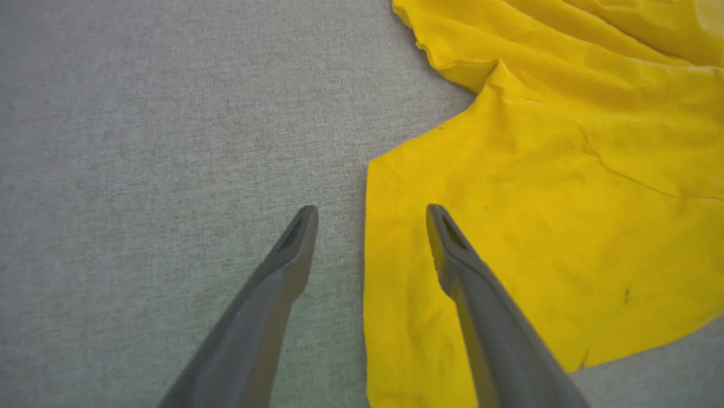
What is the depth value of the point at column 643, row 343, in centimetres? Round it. about 12 cm
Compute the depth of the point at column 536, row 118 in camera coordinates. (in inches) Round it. about 5 in
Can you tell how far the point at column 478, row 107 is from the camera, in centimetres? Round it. about 13 cm
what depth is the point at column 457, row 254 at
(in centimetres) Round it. about 8 cm
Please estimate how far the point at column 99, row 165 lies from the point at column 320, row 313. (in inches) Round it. about 5 in
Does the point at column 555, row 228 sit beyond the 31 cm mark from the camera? no
